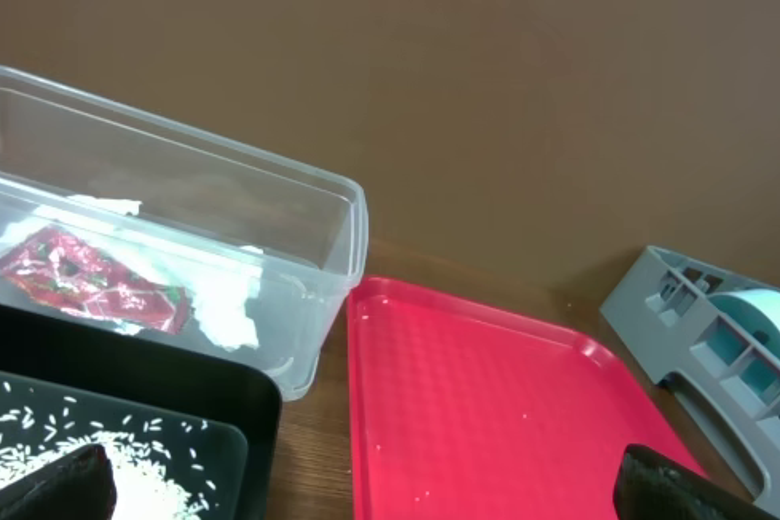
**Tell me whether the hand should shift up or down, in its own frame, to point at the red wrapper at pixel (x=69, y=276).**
down

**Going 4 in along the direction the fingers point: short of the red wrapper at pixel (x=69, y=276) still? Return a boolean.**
true

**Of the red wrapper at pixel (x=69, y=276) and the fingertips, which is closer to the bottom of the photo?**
the fingertips

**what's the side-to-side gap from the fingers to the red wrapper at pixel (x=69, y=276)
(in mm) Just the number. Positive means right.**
-186

